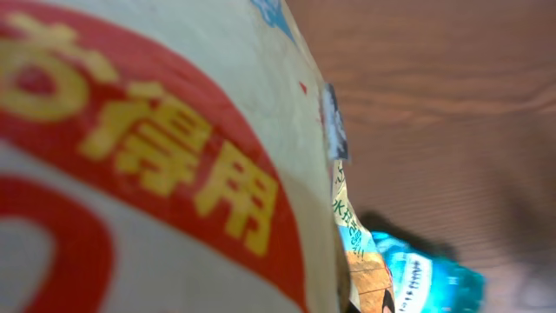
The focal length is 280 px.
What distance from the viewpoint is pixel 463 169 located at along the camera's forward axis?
301mm

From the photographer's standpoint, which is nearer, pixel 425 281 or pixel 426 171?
pixel 425 281

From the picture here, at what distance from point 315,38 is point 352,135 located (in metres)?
0.097

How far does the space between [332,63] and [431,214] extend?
7.18 inches

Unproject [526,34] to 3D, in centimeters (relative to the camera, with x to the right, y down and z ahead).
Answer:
(29.8, -14.8, 33.7)

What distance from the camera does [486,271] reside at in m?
0.304

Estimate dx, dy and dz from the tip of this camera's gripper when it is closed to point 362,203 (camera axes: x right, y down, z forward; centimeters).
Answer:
(8.0, 1.0, 17.3)

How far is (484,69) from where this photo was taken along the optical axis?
0.317m

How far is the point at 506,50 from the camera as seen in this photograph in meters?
0.327

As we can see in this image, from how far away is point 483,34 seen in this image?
0.319 metres

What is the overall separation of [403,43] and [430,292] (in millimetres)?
240

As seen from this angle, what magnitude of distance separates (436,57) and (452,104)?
53 millimetres

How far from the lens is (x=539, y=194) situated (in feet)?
1.081

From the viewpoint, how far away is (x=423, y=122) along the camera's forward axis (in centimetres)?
29.1

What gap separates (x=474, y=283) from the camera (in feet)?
0.826

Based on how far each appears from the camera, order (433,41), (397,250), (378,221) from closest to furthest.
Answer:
(397,250) < (378,221) < (433,41)

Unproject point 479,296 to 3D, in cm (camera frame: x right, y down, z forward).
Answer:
(18.0, 12.7, 25.3)

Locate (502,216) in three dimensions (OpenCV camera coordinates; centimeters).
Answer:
(25.0, 6.7, 31.3)

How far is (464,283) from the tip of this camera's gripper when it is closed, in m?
0.240

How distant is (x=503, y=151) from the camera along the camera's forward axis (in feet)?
1.043

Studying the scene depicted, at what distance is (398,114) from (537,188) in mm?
206

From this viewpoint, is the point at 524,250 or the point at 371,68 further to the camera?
the point at 524,250

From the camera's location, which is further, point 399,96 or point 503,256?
point 503,256

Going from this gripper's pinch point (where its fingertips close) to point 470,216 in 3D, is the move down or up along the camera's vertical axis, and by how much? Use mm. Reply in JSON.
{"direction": "down", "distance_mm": 30}

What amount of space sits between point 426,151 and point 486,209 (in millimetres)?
101

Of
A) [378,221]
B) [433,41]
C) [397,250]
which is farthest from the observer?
[433,41]
